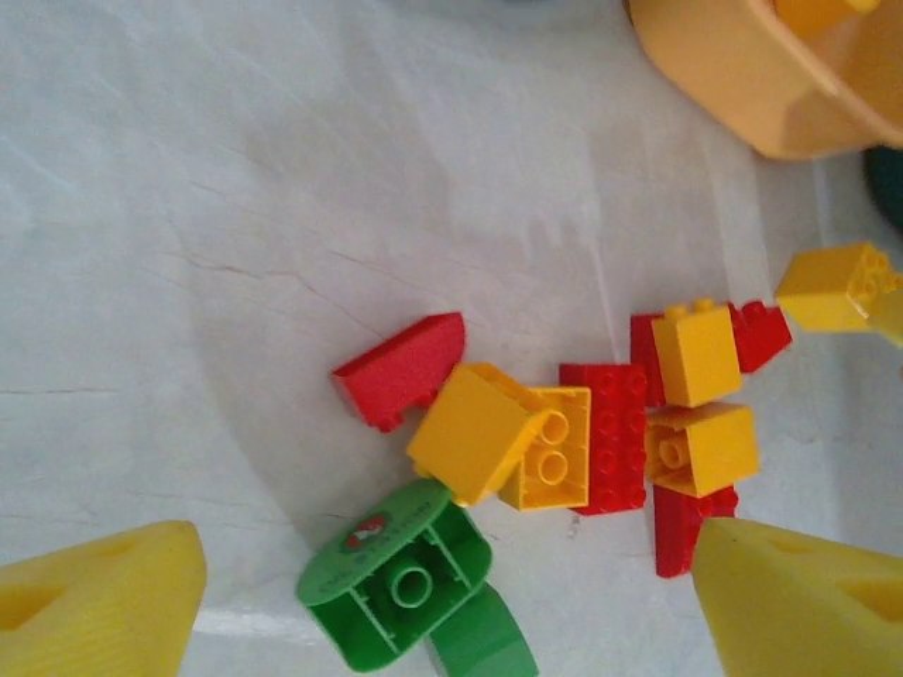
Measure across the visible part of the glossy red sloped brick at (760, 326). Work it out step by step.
Physical size: about 2.9 cm
Edges: (755, 301), (768, 362)
Apparent size = sqrt((768 - 755)^2 + (362 - 301)^2) = 62 px
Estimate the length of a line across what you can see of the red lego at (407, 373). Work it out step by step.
Physical size: about 4.5 cm
Edges: (352, 407), (464, 339)
Apparent size = sqrt((464 - 352)^2 + (407 - 339)^2) = 131 px
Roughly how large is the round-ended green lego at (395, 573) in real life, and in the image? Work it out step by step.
Physical size: about 6.1 cm
Edges: (324, 628), (469, 518)
Apparent size = sqrt((469 - 324)^2 + (628 - 518)^2) = 182 px
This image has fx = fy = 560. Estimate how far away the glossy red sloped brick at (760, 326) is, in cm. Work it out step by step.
Depth = focal length * physical size / apparent size = 560 * 2.9 / 62 = 26.2 cm
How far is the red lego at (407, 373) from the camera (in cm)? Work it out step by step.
Depth = focal length * physical size / apparent size = 560 * 4.5 / 131 = 19.2 cm
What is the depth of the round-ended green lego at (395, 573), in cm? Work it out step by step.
Depth = focal length * physical size / apparent size = 560 * 6.1 / 182 = 18.8 cm
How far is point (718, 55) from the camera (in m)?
0.233
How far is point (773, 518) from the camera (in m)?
0.295
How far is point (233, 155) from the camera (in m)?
0.198
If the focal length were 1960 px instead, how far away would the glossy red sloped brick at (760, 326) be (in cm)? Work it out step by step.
Depth = focal length * physical size / apparent size = 1960 * 2.9 / 62 = 91.7 cm
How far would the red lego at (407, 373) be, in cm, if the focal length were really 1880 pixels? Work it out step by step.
Depth = focal length * physical size / apparent size = 1880 * 4.5 / 131 = 64.6 cm
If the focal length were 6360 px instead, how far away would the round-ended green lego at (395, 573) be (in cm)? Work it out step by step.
Depth = focal length * physical size / apparent size = 6360 * 6.1 / 182 = 213.2 cm
